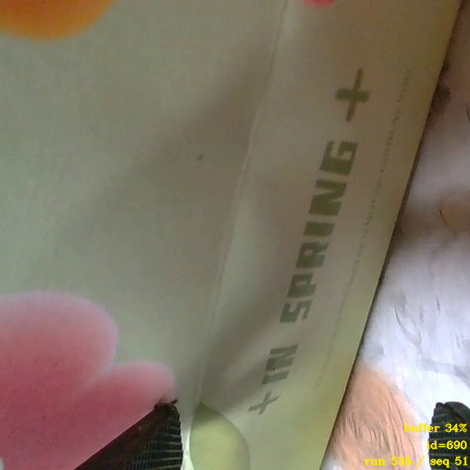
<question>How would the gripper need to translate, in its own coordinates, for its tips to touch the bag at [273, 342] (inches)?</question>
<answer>0.3 left, then 0.3 up, then 0.8 forward</answer>
